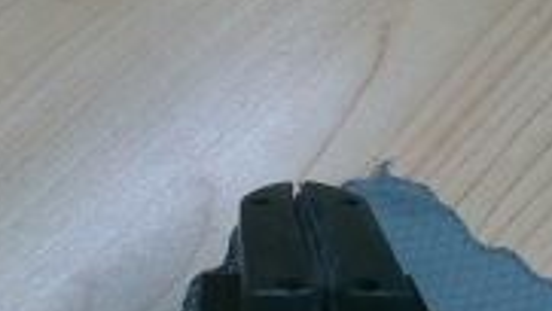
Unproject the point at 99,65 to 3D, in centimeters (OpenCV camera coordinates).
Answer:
(-4.3, -2.1, 15.8)

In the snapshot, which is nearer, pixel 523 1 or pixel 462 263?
pixel 462 263

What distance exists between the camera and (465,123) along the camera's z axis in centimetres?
16.6

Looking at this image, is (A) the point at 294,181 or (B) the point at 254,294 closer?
(B) the point at 254,294

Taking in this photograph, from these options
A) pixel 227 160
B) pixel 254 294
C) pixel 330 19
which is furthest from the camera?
pixel 330 19

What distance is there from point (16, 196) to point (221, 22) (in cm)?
6.7

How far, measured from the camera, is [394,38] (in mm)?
175

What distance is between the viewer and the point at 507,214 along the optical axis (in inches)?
6.13

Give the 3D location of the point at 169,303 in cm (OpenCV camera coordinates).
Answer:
(-2.2, 3.1, 13.4)

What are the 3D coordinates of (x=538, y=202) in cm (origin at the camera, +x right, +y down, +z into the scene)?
(6.1, 1.1, 15.8)

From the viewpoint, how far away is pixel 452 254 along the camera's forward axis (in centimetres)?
13.4

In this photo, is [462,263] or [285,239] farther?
[462,263]

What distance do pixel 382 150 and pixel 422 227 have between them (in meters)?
0.026

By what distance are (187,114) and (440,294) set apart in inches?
2.74

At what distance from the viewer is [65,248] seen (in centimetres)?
13.6

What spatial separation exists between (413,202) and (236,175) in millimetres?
39

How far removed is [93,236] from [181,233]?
1.9 cm

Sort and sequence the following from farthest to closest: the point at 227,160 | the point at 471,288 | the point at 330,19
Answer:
the point at 330,19, the point at 227,160, the point at 471,288

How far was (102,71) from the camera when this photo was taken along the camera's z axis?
15.7 cm

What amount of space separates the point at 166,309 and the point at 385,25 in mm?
93

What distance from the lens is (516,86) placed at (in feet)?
0.569

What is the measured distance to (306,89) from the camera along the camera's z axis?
0.163 meters

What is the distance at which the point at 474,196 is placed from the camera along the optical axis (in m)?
0.157
